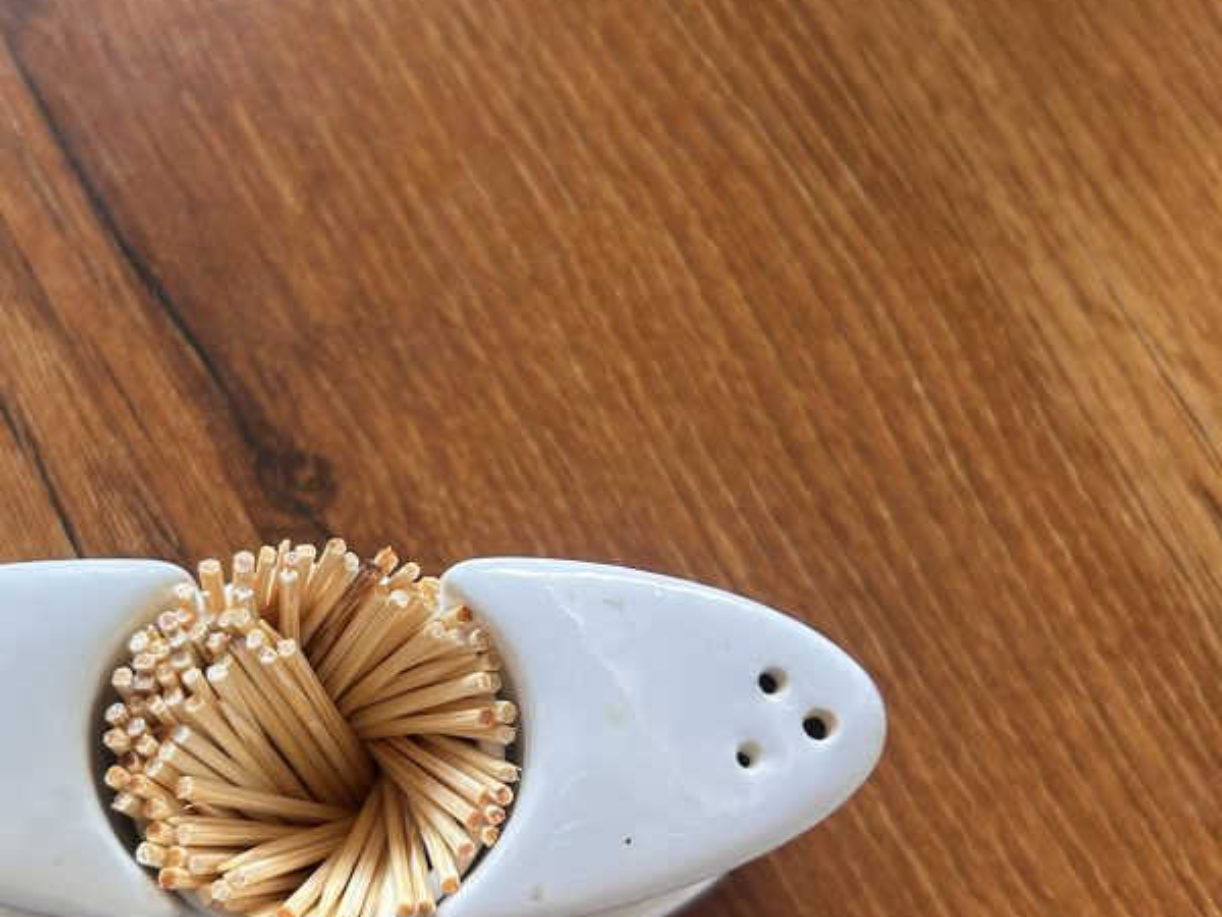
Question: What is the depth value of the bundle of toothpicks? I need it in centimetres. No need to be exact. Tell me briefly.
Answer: The camera is separated from the bundle of toothpicks by 33 cm.

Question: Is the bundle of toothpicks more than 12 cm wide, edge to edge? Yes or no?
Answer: No.

